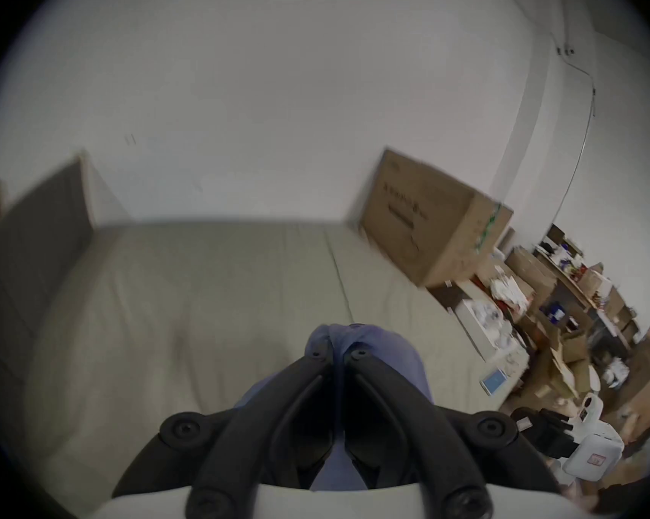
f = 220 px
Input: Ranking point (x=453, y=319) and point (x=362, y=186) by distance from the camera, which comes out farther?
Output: Point (x=362, y=186).
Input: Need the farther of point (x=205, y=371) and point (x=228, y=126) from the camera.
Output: Point (x=228, y=126).
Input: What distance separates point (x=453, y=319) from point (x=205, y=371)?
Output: 895 millimeters.
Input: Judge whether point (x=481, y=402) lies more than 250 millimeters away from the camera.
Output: Yes.
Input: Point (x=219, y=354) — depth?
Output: 451 millimeters.
